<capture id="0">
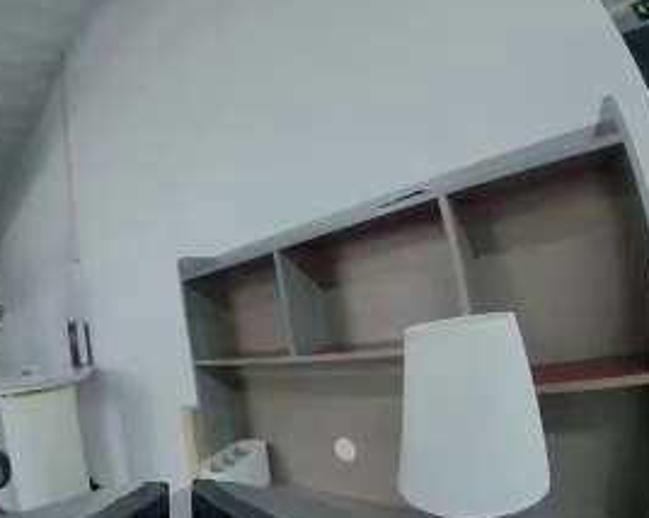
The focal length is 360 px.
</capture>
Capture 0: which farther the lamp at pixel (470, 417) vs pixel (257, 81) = Pixel (257, 81).
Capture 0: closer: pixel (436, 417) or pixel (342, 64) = Pixel (436, 417).
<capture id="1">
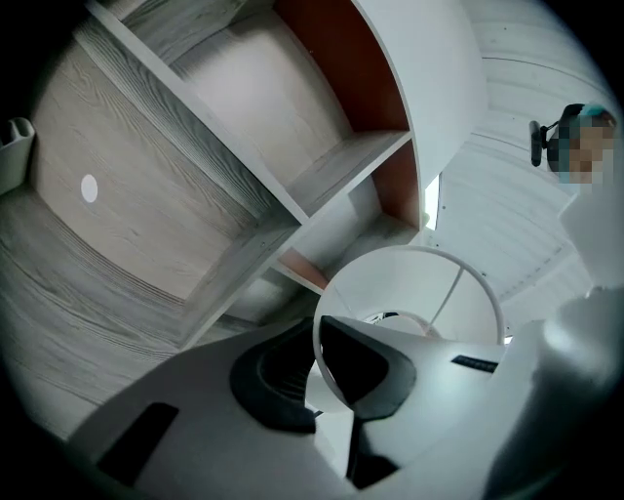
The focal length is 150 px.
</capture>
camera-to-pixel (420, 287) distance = 12.7 cm.
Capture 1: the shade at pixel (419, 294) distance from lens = 12.9 cm.
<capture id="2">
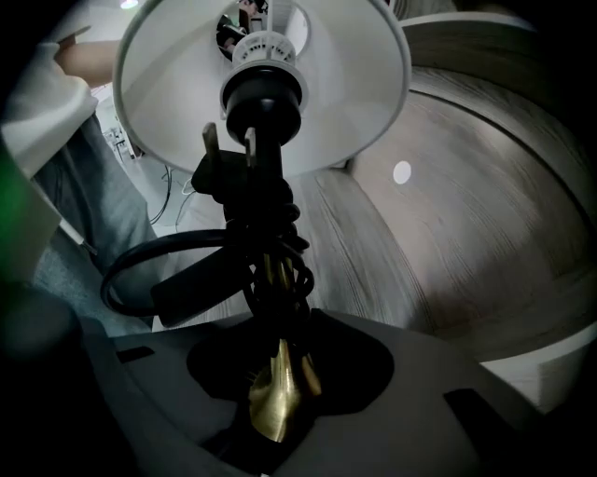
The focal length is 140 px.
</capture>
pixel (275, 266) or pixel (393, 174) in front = Pixel (275, 266).
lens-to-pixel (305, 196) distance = 33.0 cm.
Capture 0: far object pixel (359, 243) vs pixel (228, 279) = Pixel (228, 279).
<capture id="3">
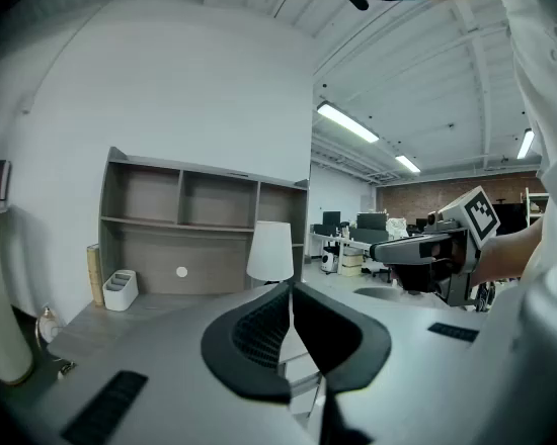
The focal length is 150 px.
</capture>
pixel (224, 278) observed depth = 72.2 cm.
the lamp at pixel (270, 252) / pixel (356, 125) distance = 257.9 cm.
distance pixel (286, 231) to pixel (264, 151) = 53.0 cm.
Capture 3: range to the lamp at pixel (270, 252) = 46.5 cm.
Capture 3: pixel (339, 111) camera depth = 171.7 cm.
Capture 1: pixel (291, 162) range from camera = 24.6 cm.
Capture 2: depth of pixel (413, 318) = 18.0 cm.
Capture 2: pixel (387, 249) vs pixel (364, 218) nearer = Pixel (387, 249).
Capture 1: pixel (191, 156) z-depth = 16.0 cm.
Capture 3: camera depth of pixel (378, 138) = 223.0 cm.
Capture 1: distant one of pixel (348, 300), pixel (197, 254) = Pixel (197, 254).
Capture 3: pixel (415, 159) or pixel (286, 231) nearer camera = Pixel (286, 231).
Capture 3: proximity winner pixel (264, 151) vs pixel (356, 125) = Pixel (264, 151).
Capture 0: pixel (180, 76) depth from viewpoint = 109.4 cm.
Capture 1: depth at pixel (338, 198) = 17.2 cm.
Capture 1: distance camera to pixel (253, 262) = 18.5 cm.
